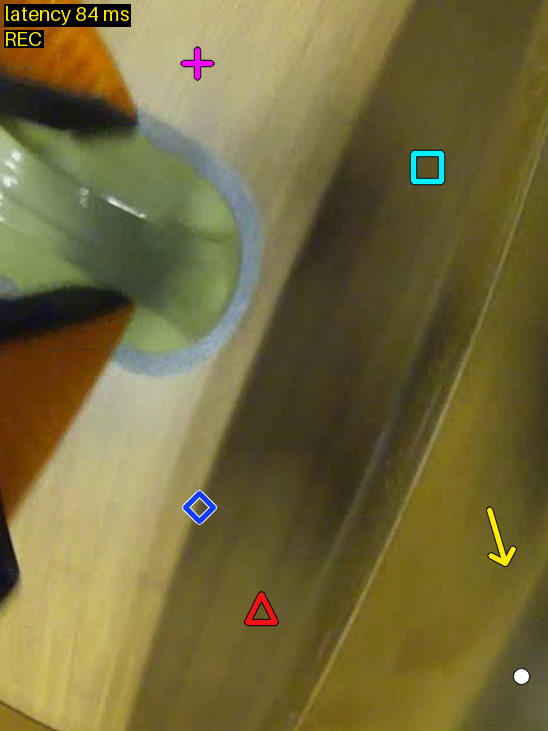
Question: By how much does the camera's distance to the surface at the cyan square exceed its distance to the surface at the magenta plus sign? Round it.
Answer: ~3 centimeters

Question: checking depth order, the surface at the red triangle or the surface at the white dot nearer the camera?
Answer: the surface at the white dot

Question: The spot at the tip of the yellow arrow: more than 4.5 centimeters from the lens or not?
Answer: yes

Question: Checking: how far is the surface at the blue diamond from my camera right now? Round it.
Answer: ~20 centimeters

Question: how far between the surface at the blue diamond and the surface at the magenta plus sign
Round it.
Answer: ~15 centimeters

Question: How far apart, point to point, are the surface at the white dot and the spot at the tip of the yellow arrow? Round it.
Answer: ~5 centimeters

